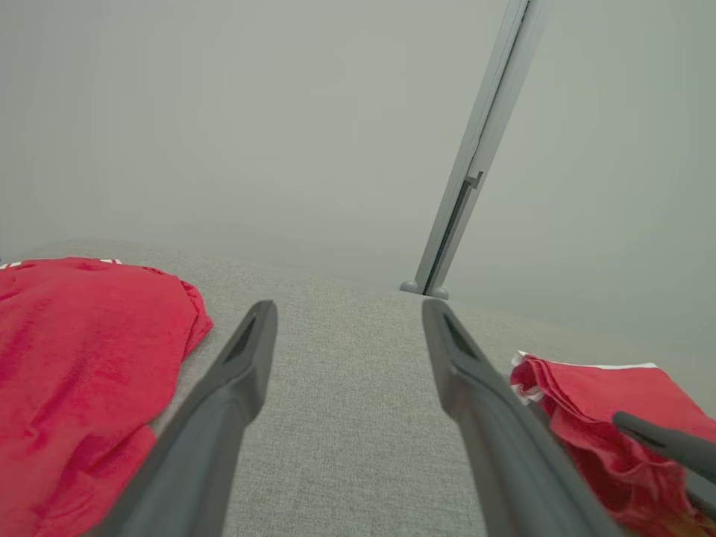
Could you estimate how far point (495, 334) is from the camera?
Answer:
roughly 42.2 cm
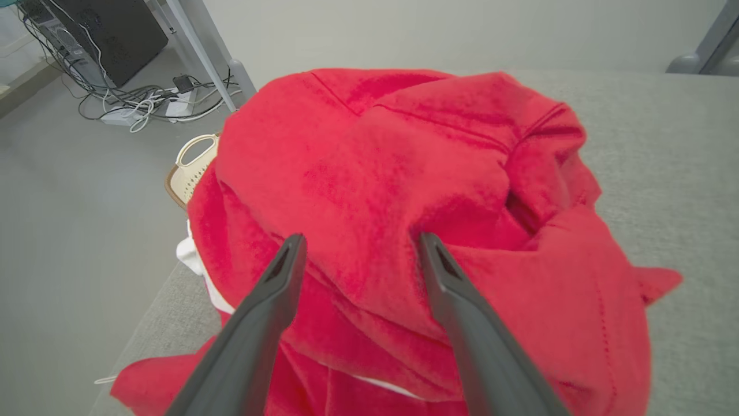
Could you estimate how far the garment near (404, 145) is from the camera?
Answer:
roughly 11.9 cm
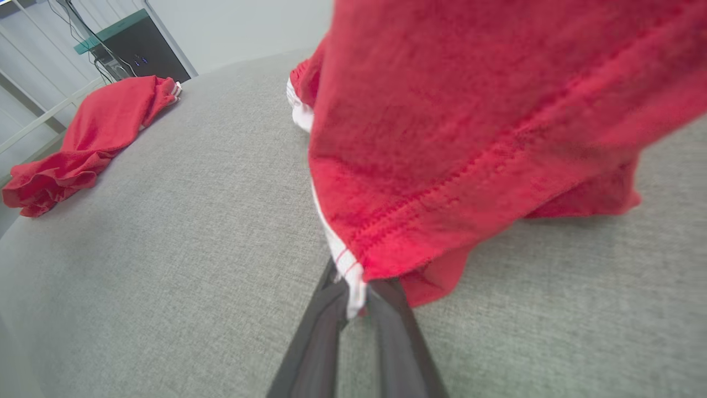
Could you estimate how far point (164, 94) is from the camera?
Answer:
roughly 35.0 cm
